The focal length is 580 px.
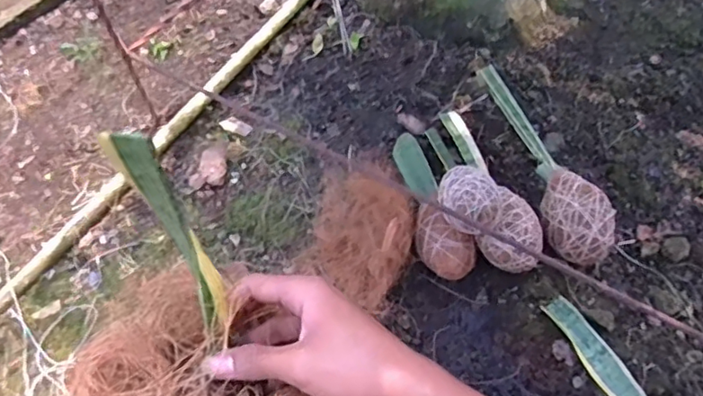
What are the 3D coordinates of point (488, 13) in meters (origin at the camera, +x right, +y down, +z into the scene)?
(0.221, -0.298, 0.931)

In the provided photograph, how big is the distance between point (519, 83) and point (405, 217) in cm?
34.7

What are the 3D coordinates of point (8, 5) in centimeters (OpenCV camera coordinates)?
(-59.3, -33.2, 99.7)

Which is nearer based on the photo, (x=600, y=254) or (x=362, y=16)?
(x=600, y=254)

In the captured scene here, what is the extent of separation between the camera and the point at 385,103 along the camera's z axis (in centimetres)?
88.5

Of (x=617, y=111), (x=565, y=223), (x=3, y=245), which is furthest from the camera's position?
(x=617, y=111)

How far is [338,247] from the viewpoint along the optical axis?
2.306 feet

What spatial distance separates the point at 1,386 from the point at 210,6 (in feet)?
2.243

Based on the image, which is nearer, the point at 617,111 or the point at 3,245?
the point at 3,245

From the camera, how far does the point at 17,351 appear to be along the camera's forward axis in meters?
0.672

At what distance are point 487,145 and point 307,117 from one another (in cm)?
26.8

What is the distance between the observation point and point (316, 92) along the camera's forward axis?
2.947 ft

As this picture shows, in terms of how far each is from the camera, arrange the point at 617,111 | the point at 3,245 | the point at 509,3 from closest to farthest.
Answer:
the point at 3,245 < the point at 617,111 < the point at 509,3

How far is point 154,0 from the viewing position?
1.051m

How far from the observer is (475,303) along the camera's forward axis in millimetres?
675

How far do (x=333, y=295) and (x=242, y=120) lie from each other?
1.856ft

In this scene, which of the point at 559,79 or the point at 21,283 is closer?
the point at 21,283

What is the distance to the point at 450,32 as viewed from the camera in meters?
0.924

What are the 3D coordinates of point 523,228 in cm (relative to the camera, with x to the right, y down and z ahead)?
(19.8, 3.5, 66.2)

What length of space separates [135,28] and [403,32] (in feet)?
1.532

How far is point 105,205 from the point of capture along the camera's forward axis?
772 mm

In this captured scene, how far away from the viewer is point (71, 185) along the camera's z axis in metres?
0.816

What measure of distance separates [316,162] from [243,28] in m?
0.328
